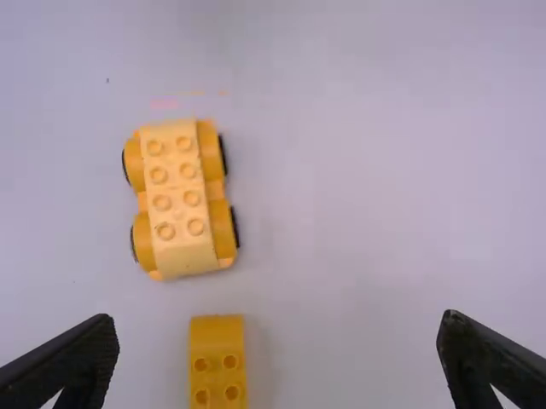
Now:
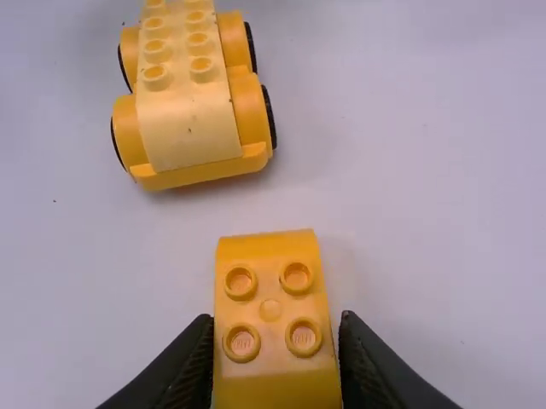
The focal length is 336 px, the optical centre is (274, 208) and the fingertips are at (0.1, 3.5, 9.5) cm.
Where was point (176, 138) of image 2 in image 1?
[178, 269]
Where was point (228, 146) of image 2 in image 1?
[209, 265]
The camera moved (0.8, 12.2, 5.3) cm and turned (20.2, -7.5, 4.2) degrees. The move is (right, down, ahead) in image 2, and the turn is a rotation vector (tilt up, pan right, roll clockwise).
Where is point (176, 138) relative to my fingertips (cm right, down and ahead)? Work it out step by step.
Same point in image 1: (178, 269)
Lens distortion: small
With the camera's turn undone = (178, 269) rotated by (-20.2, 7.5, -4.2) degrees = (224, 408)
Shift in y = 408 − 138 = 270 px
Pixels from centre = 408 − 208 = 200 px
Depth = (focal length × move down − pixels from centre × move ahead) ÷ shift = (336 × 12.2 − 200 × 5.3) ÷ 270 = (4099.2 − 1060) ÷ 270 = 3039.2 ÷ 270 = 11.3 cm
Right of the camera = (x − centre x) × depth ÷ focal length = (176 − 274) × 11.3 ÷ 336 = -3.3 cm
Down from the camera = (y − centre y) × depth ÷ focal length = (138 − 208) × 11.3 ÷ 336 = -2.4 cm
From the fingertips = (right, down, depth) − fingertips = (-3.3, -2.4, 11.3) − (0.1, 3.5, 9.5) = (-3.4, -5.9, 1.8) cm
Would the fingertips close on that exact spot? no
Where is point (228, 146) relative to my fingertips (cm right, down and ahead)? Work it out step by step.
Same point in image 1: (209, 265)
Lens distortion: small
With the camera's turn undone = (209, 265) rotated by (-20.2, 7.5, -4.2) degrees = (258, 402)
Shift in y = 402 − 146 = 256 px
Pixels from centre = 402 − 208 = 194 px
Depth = (focal length × move down − pixels from centre × move ahead) ÷ shift = (336 × 12.2 − 194 × 5.3) ÷ 256 = (4099.2 − 1028.2) ÷ 256 = 3071 ÷ 256 = 12.0 cm
Right of the camera = (x − centre x) × depth ÷ focal length = (228 − 274) × 12.0 ÷ 336 = -1.6 cm
Down from the camera = (y − centre y) × depth ÷ focal length = (146 − 208) × 12.0 ÷ 336 = -2.2 cm
From the fingertips = (right, down, depth) − fingertips = (-1.6, -2.2, 12.0) − (0.1, 3.5, 9.5) = (-1.7, -5.7, 2.5) cm
Would the fingertips close on that exact spot? no
